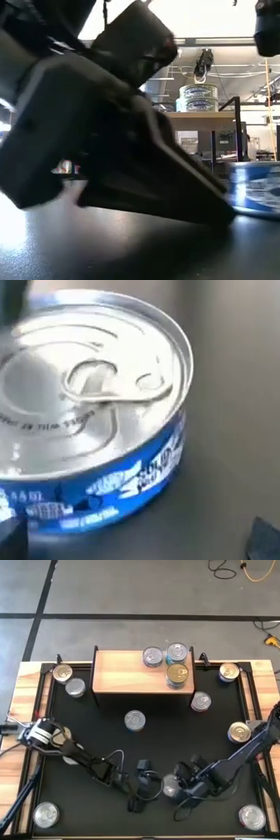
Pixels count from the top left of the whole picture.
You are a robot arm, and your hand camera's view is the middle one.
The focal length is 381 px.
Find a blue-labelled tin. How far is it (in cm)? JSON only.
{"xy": [47, 415], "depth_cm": 10.0}
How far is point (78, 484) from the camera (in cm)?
9.4
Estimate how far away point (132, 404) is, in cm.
10.0
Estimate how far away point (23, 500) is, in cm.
9.8
